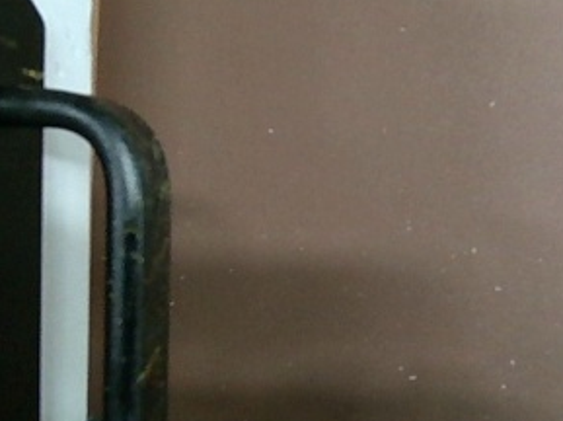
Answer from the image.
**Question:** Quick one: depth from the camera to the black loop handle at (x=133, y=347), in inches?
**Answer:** The camera is 5.3 in from the black loop handle at (x=133, y=347).

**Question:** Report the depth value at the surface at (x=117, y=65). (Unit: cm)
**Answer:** Maybe 31.0 cm.

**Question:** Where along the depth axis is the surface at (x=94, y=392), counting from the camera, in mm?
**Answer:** I'd estimate 186 mm.

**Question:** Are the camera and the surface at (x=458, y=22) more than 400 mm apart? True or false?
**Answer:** false

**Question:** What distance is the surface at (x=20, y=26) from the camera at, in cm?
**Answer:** Maybe 15.8 cm.

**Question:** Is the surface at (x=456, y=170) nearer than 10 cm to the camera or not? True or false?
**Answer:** false

